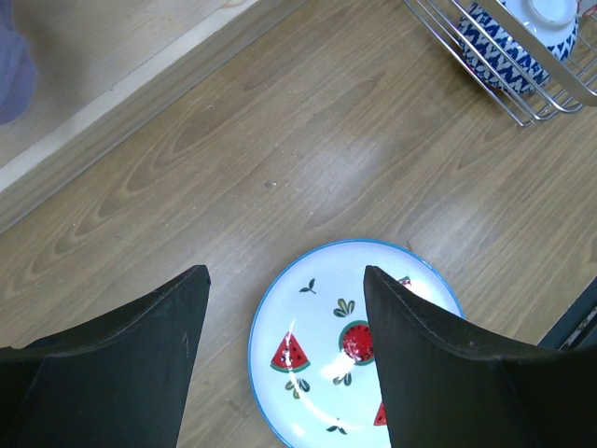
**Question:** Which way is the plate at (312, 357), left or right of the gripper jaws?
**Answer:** For the plate, it's right.

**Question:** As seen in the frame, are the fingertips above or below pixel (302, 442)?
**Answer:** In the frame, the fingertips are above pixel (302, 442).

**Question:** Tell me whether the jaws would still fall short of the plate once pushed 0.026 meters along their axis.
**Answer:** yes

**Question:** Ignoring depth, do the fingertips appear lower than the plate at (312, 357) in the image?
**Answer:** No.

